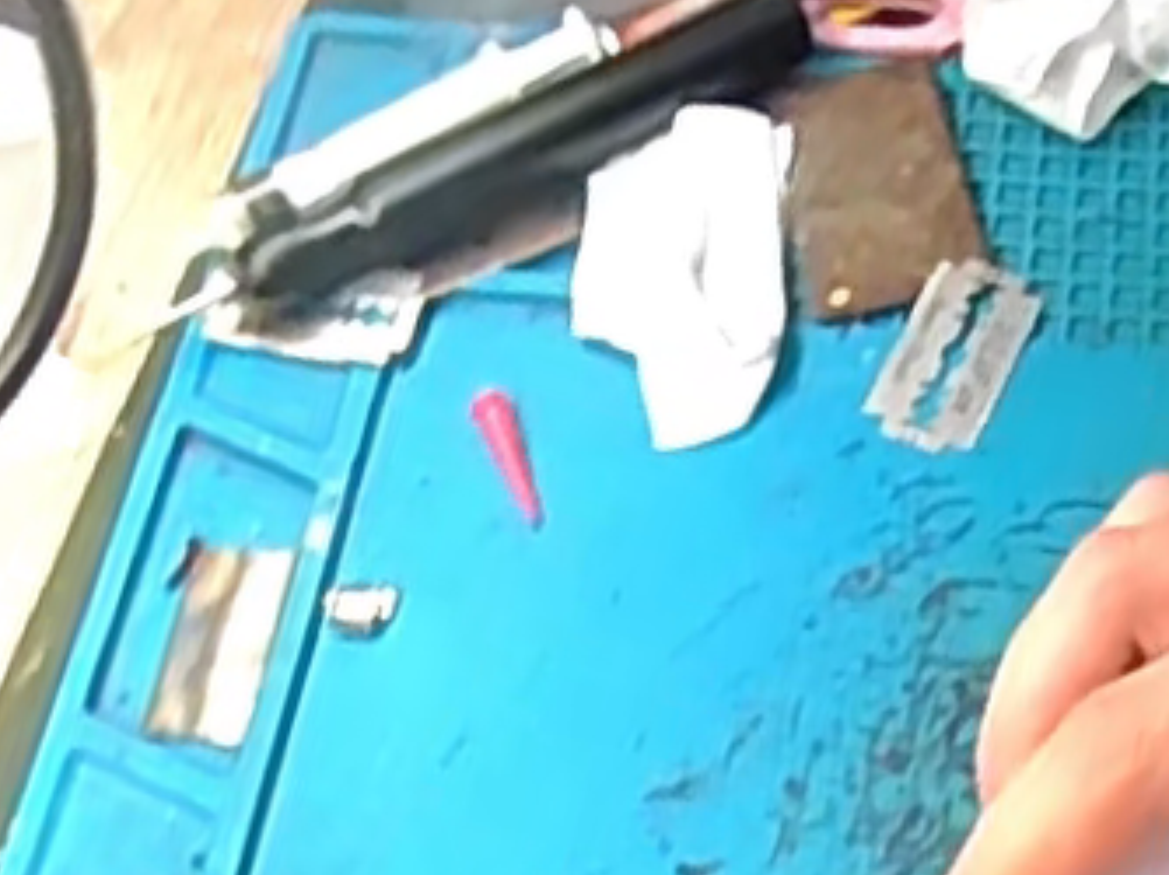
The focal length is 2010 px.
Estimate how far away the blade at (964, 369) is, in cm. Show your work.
Edges: (1000, 270), (907, 446)
Actual span ≈ 3.8 cm
Span in pixels = √((1000 - 907)² + (446 - 270)²) = 199 px
Distance = focal length × actual span / span in pixels = 2010 × 3.8 / 199 = 38.4 cm
